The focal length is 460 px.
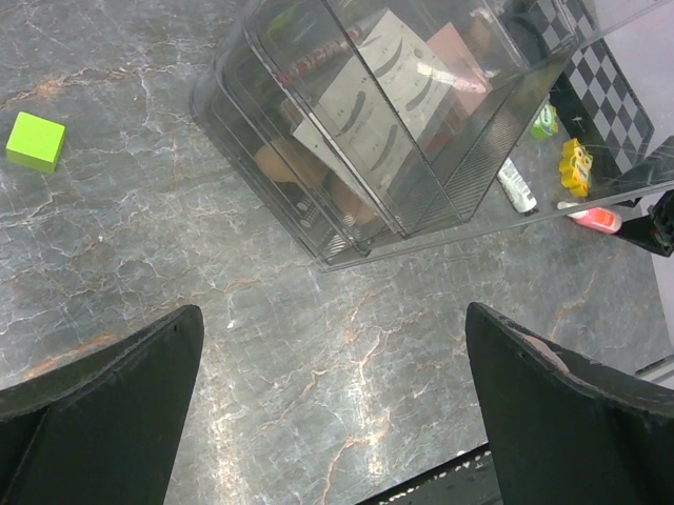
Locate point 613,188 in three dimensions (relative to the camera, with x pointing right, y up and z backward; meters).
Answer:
(0.369, 0.085, -0.603)

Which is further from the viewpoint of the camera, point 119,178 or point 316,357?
point 316,357

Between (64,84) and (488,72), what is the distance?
13.94 inches

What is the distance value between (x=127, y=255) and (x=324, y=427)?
0.20 metres

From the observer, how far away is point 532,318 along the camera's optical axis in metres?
0.54

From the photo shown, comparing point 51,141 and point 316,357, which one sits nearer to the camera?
point 51,141

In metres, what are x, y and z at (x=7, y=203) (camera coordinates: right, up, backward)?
(-0.200, 0.030, -0.274)

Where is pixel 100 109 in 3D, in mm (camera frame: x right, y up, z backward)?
(-163, 98, -312)

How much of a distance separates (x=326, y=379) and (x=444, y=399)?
13.7cm

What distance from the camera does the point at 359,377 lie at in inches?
15.42

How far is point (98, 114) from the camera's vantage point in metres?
0.31

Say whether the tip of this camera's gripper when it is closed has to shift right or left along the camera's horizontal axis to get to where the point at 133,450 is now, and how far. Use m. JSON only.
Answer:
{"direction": "left", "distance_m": 0.042}

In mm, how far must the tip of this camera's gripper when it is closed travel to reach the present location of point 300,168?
184

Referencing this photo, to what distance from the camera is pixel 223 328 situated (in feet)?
1.10

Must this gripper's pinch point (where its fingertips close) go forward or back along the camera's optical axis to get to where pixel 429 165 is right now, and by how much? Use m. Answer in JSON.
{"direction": "forward", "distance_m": 0.100}

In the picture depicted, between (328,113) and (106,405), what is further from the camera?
(328,113)

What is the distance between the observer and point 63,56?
1.000ft

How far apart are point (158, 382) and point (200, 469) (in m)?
0.24

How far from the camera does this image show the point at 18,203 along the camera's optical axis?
0.28m

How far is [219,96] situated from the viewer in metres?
0.31

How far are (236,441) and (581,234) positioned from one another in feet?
1.78

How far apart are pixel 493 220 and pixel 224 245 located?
0.33 m

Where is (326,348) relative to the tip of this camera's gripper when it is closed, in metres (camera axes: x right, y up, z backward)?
(-0.007, -0.061, -0.229)

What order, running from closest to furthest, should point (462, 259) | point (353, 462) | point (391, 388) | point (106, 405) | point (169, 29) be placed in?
point (106, 405) → point (169, 29) → point (353, 462) → point (391, 388) → point (462, 259)

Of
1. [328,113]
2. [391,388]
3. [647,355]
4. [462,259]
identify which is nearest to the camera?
[328,113]

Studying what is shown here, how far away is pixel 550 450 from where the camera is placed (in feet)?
0.29

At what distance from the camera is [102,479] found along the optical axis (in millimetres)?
84
